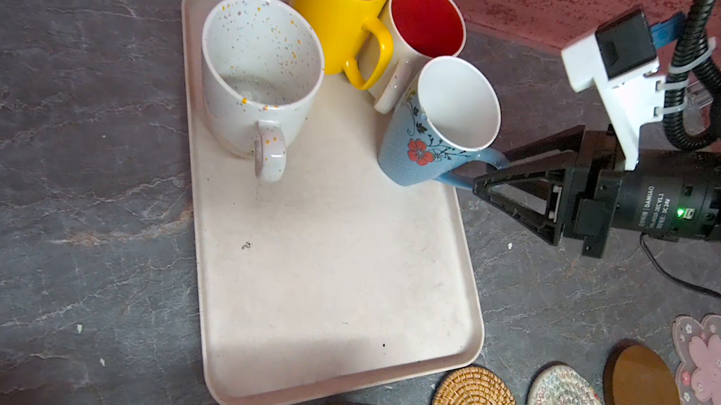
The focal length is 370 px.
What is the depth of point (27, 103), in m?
0.299
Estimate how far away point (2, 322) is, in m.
0.261
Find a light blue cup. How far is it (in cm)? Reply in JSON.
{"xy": [456, 105], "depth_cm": 34.1}
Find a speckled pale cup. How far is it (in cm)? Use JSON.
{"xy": [261, 46], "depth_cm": 31.6}
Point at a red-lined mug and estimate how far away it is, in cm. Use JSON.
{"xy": [424, 21], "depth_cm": 38.1}
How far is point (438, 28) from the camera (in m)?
0.378
